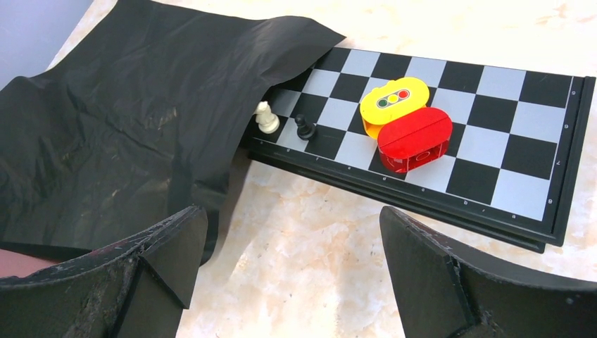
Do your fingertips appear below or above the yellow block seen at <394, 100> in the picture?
In the picture, the fingertips are below the yellow block seen at <394, 100>.

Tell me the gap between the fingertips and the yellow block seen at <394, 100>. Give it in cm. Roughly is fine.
It's 18 cm.

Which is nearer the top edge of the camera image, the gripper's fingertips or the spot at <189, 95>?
The spot at <189, 95> is nearer the top of the camera image than the gripper's fingertips.

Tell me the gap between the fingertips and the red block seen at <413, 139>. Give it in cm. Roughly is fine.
It's 16 cm.

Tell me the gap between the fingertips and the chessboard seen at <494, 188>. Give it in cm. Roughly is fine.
It's 20 cm.

